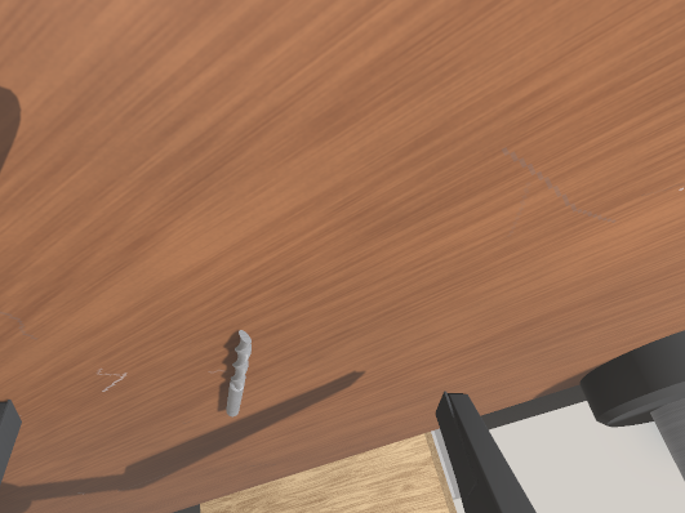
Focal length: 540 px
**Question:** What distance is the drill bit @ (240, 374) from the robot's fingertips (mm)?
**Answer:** The drill bit @ (240, 374) is 9mm away.

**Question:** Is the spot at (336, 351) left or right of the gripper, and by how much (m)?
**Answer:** For the spot at (336, 351): 0.029m right.

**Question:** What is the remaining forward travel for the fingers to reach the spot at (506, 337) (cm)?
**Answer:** Estimated 2.6cm.

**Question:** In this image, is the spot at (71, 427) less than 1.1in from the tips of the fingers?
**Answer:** no

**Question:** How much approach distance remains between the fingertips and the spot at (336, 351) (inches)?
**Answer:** Looks like 0.6in.

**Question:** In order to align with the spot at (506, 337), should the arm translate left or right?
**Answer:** I'm going with right.

